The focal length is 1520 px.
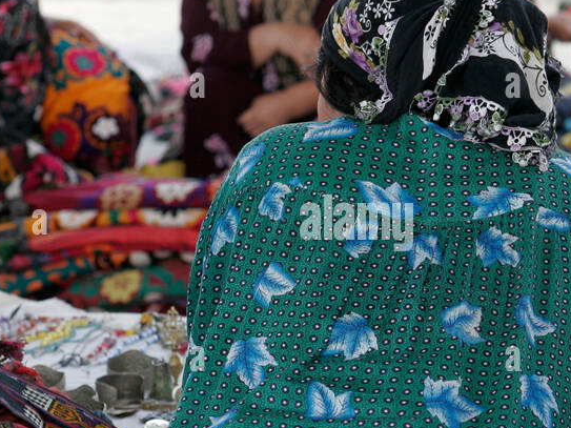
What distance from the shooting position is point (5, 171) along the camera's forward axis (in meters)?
4.37

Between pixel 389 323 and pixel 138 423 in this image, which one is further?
pixel 138 423

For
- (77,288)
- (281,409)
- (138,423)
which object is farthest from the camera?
(77,288)

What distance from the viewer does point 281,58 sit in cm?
470

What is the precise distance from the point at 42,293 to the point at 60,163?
17.3 inches

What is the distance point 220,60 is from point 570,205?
115 inches

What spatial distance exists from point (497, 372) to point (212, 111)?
3039mm

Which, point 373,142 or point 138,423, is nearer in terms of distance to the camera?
point 373,142

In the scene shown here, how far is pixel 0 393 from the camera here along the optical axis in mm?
2252

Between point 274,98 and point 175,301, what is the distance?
873 mm

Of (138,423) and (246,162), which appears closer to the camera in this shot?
(246,162)

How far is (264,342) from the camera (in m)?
1.86

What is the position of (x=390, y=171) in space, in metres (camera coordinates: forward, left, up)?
(1.95, -0.13, 0.05)

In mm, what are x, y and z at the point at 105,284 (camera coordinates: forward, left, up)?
(4195, 492, -194)

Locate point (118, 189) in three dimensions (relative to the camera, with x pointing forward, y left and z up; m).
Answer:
(4.31, 0.47, 0.07)

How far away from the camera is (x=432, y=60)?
1.94m

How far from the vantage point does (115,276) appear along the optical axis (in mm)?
4203

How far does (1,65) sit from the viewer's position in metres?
4.43

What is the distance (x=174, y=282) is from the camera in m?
4.17

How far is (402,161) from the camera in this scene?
1955 mm

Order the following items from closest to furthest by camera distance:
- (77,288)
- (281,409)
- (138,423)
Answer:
(281,409)
(138,423)
(77,288)

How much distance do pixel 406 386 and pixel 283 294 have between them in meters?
0.20

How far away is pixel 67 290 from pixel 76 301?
5 cm
